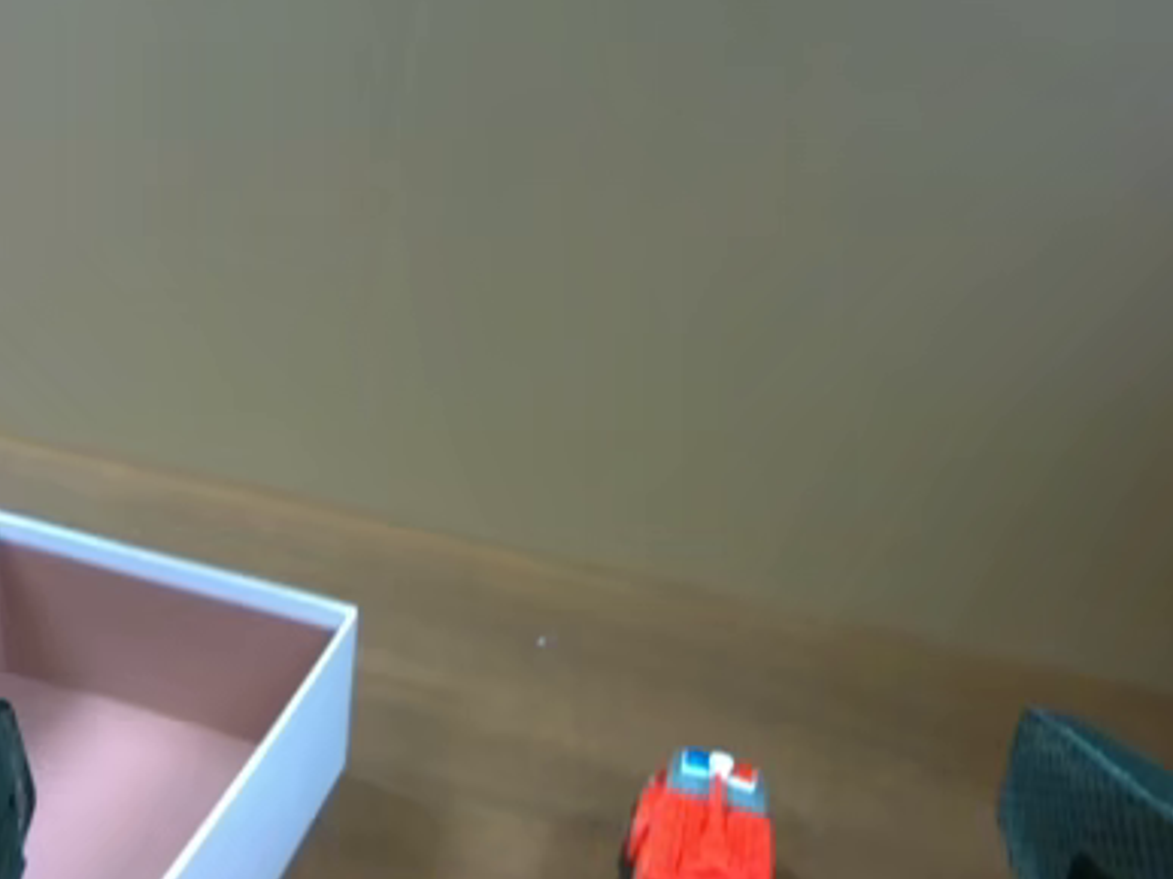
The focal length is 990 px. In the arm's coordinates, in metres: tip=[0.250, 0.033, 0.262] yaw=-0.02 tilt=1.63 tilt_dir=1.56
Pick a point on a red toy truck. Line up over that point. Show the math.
Red toy truck: at (698, 862)
Where the gripper would land: below the picture
Error right in the picture ≈ 0.092 m
Error up in the picture ≈ 0.195 m
Picture right, in the arm's axes = (cos(yaw), sin(yaw)) = (cos(-0.02), sin(-0.02)) = (1.000, -0.020)
Picture up, in the arm's axes = (-sin(yaw), cos(yaw)) = (0.020, 1.000)
Move = error right · picture right + error up · picture up = 0.092 · (1.000, -0.020) + 0.195 · (0.020, 1.000) = (0.096, 0.193) m
New position = tip + move = (0.250, 0.033) + (0.096, 0.193) = (0.346, 0.226) m
Length of the move = √(0.096² + 0.193²) = 0.216 m
Lined up to begin with (within 0.02 m)? 0.216 ≥ 0.02, so no
